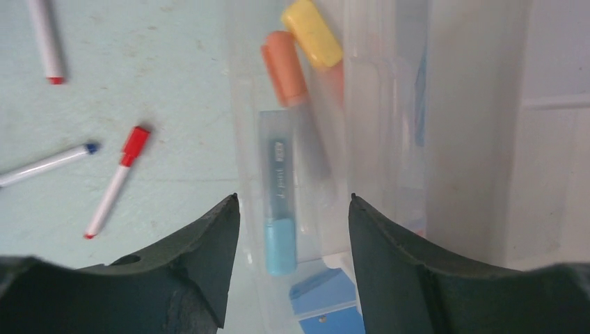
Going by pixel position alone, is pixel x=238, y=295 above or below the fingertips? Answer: Below
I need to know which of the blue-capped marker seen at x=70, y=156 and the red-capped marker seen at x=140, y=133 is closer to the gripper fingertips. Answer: The red-capped marker
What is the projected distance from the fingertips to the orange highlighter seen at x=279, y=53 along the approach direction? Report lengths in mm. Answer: Approx. 90 millimeters
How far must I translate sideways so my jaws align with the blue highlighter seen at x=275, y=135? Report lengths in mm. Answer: 13 millimeters left
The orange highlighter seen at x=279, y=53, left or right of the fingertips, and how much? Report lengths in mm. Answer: 9 millimeters left
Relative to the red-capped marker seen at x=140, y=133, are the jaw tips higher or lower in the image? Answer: Lower
